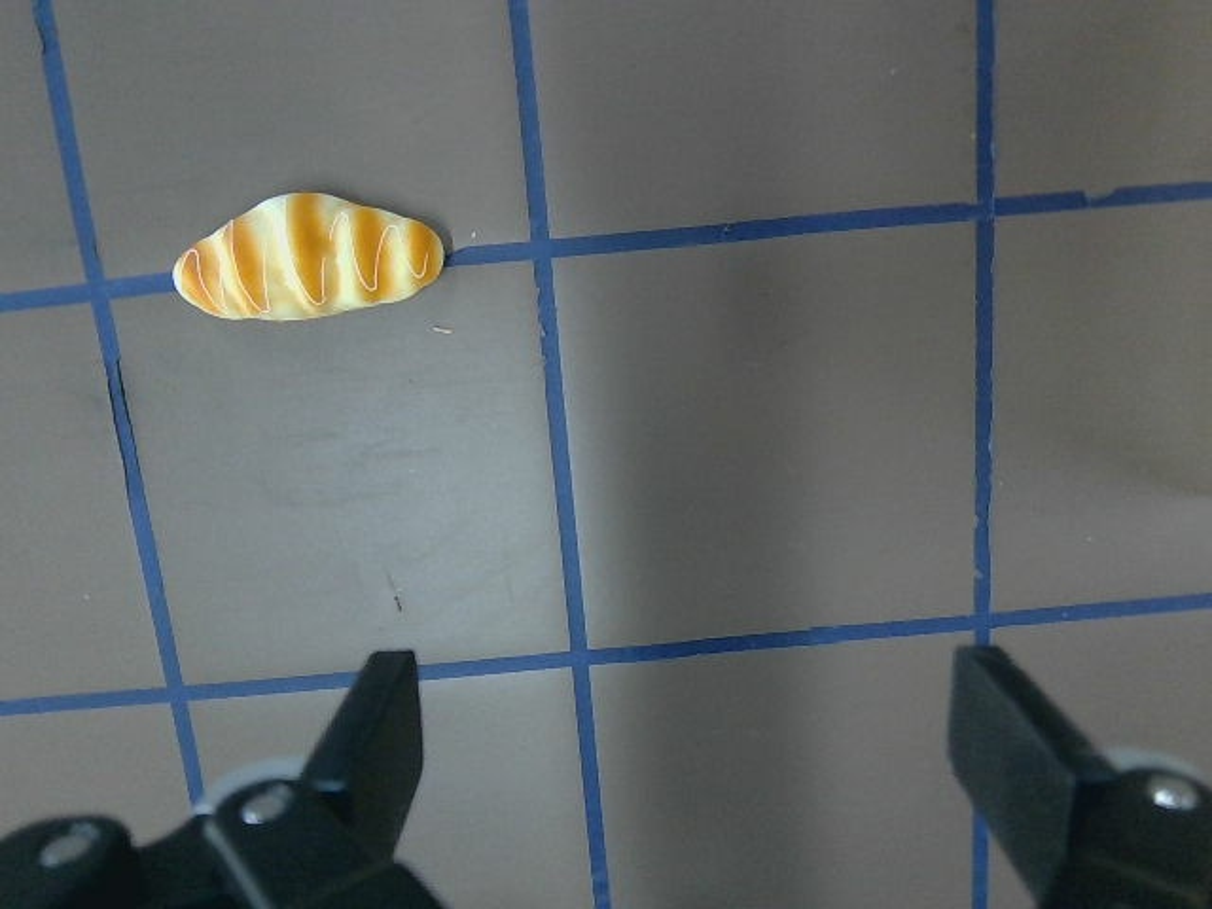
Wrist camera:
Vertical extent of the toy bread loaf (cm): 3.7
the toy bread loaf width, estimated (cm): 6.0
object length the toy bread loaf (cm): 12.8
